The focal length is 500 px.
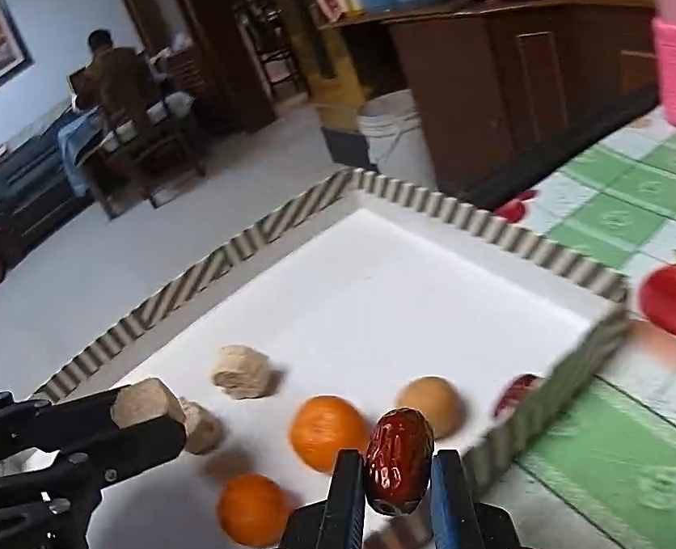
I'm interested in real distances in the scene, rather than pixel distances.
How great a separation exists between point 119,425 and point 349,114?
85.40 inches

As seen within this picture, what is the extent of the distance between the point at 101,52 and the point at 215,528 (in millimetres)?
3384

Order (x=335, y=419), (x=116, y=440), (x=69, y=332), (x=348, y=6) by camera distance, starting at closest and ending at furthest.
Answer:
1. (x=116, y=440)
2. (x=335, y=419)
3. (x=348, y=6)
4. (x=69, y=332)

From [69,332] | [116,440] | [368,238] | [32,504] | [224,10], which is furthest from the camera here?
[224,10]

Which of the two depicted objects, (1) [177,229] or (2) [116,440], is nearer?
(2) [116,440]

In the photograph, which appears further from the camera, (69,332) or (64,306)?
(64,306)

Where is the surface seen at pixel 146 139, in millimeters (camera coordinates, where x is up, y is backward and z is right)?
(901, -3016, -1248)

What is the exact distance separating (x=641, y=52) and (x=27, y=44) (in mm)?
4907

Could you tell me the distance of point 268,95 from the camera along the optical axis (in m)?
3.738

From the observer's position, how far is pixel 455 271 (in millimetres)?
290

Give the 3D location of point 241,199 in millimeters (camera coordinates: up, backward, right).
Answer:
(406, -2619, -517)

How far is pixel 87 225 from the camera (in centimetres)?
352.3

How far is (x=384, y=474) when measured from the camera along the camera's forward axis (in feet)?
0.360

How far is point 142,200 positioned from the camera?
3378mm

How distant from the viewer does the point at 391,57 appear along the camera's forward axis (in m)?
1.995

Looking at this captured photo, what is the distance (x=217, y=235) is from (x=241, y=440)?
221.0cm

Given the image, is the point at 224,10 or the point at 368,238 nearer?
the point at 368,238

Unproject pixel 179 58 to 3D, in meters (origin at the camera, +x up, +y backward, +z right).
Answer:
(1.766, -3.643, -1.293)

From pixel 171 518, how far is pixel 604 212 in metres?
0.326

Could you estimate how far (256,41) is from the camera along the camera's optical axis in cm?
407.4

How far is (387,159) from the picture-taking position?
194.3 cm

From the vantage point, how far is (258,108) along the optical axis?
3658mm

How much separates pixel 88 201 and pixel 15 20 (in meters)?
2.066
